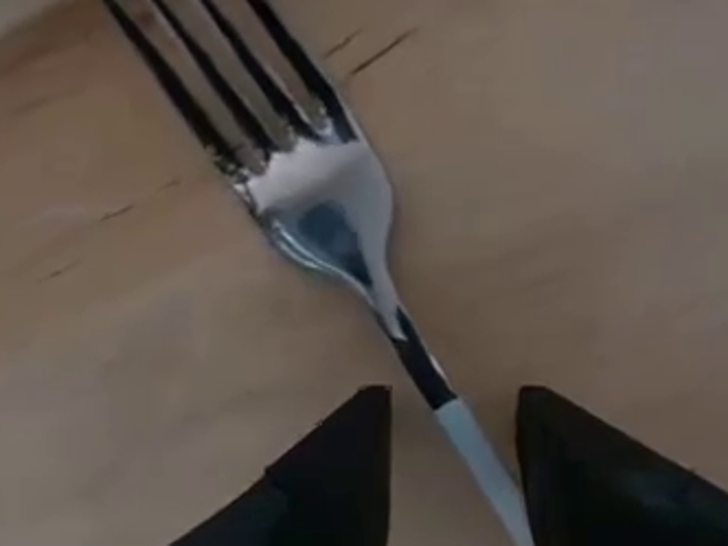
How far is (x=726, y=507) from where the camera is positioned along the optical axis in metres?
0.064

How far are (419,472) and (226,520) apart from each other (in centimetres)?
5.1

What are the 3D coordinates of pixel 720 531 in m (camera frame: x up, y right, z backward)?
(-0.023, 0.031, -0.060)

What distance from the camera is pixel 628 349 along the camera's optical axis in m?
0.103

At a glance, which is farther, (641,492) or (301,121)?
(301,121)

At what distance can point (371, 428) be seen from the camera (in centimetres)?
8.6

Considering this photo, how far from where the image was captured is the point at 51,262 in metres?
0.113

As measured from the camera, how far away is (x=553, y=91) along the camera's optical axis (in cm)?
10.0

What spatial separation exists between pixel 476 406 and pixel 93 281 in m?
0.063

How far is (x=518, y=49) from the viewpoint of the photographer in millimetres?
100

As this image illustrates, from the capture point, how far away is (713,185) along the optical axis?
0.325ft

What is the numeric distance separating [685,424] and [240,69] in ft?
0.280

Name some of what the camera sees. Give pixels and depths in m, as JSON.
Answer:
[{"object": "fork", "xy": [312, 207], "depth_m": 0.106}]

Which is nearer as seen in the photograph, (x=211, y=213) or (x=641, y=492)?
(x=641, y=492)

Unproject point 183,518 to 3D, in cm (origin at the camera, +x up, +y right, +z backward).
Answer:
(-4.0, -3.0, -11.6)

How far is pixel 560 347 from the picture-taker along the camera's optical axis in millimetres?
104

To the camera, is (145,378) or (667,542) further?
(145,378)

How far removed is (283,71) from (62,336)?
0.054m
